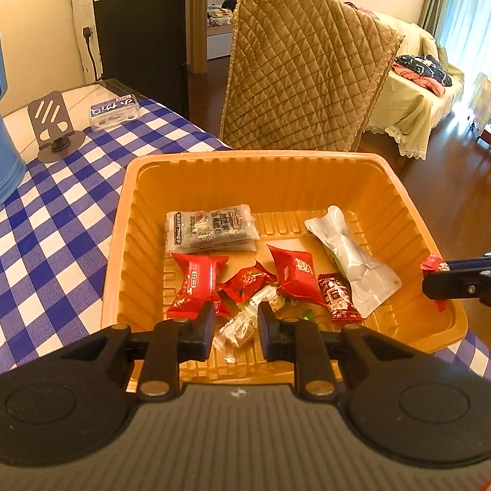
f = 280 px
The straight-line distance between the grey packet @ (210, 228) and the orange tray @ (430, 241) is 0.208 metres.
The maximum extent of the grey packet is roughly 0.083 metres.
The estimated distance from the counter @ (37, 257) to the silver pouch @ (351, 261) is 0.330 metres.
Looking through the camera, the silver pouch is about 0.251 metres away.
